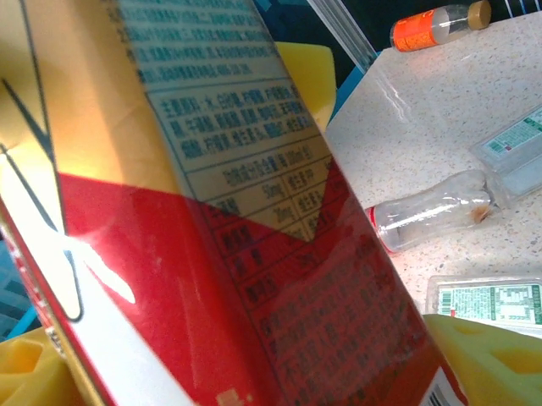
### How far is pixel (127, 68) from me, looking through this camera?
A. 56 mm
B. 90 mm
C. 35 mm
A. 56 mm

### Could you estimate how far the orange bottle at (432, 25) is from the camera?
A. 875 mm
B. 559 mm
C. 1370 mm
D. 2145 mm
B. 559 mm

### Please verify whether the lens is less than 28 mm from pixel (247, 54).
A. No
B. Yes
A. No

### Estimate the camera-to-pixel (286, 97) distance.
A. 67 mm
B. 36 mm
A. 67 mm

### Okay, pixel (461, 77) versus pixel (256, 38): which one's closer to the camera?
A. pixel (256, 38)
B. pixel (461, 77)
A. pixel (256, 38)

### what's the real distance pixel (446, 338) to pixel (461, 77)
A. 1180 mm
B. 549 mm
B. 549 mm

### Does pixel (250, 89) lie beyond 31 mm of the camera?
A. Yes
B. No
A. Yes

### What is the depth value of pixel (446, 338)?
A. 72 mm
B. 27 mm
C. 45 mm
A. 72 mm

